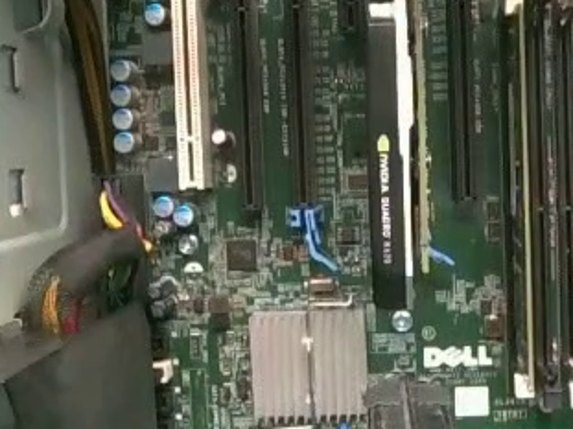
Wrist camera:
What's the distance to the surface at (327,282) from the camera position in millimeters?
282
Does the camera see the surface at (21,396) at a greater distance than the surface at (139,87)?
Nope.
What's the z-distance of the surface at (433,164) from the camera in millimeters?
273
